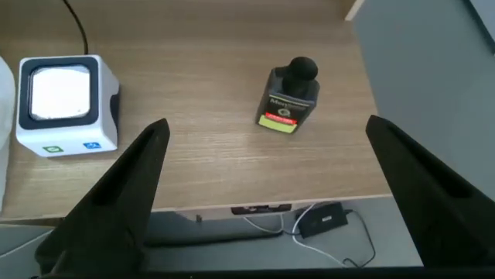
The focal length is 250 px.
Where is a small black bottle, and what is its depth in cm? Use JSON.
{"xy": [288, 101], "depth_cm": 30.7}
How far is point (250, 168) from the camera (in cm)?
37.1
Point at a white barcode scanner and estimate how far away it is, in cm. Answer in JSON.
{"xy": [66, 101], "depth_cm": 30.4}
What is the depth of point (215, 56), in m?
0.43
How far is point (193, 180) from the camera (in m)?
0.35
